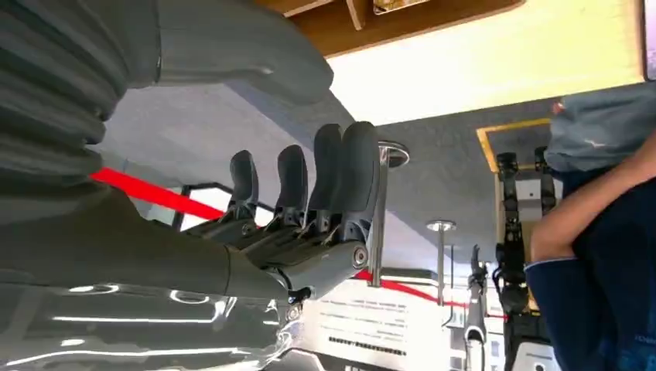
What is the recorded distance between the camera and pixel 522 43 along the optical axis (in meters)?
0.367

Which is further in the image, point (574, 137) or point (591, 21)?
point (574, 137)

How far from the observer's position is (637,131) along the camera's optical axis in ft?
2.145

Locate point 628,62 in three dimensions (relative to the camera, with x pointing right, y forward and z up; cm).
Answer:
(33.9, 37.5, 14.1)

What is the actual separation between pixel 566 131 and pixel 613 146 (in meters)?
0.090

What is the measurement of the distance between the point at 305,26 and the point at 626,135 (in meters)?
0.745

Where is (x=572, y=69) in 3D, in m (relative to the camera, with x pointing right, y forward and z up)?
(0.292, 0.396, 0.141)

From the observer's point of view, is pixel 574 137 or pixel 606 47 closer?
pixel 606 47

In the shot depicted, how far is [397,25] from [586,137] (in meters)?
0.728

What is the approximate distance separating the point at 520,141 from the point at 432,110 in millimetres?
1717

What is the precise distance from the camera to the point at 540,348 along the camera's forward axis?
1556mm

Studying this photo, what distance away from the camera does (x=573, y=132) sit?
0.733 metres

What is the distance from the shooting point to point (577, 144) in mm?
741

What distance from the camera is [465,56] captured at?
1.298ft

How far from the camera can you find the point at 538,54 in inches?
14.90

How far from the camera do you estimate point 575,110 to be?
0.707m

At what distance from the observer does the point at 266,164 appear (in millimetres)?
2828

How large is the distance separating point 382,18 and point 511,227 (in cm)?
207.7

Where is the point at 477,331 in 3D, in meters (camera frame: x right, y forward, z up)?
(0.785, 1.748, -0.756)

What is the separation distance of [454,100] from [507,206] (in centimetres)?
175.7
